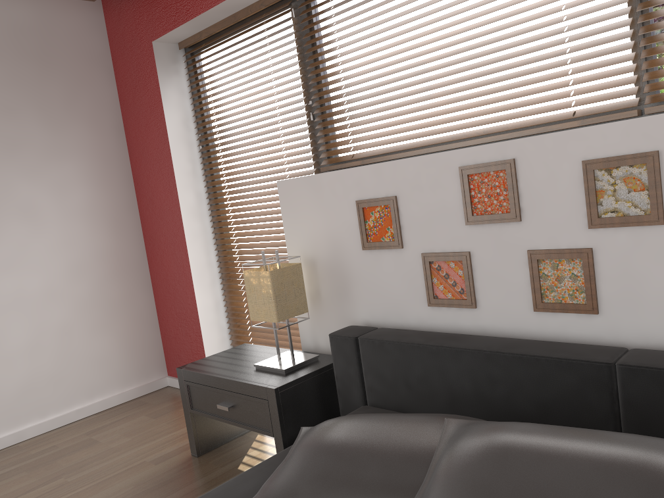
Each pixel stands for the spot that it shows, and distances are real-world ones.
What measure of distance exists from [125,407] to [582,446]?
300 cm

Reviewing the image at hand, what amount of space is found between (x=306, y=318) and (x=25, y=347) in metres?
1.82

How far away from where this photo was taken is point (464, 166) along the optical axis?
1958mm

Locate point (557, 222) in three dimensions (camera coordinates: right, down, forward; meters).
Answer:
(0.69, -0.08, 1.78)

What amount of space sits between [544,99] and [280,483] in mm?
1513

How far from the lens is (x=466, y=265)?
2.02 meters

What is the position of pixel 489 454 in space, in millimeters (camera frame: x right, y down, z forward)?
(342, 445, 1264)

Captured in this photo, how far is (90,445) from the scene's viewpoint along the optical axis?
3023 mm

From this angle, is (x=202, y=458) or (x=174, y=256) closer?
(x=202, y=458)

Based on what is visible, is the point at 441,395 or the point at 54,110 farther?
the point at 54,110

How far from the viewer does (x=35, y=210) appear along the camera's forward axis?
10.9ft

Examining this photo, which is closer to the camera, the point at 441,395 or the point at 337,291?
the point at 441,395

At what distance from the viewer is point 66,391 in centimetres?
341

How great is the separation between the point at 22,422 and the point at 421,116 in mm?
2704

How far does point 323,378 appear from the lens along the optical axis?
7.76ft

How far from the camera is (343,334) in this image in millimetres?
2258

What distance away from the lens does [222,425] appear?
9.13 ft

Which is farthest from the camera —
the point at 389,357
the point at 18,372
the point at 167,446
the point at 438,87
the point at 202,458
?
the point at 18,372

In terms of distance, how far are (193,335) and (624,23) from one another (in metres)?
2.77

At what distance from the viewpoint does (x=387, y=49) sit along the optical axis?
2423mm

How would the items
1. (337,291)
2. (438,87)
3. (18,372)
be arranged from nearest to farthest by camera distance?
(438,87), (337,291), (18,372)

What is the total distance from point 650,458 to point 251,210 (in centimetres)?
246

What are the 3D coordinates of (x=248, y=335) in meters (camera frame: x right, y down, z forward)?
(-0.50, 0.52, 3.46)
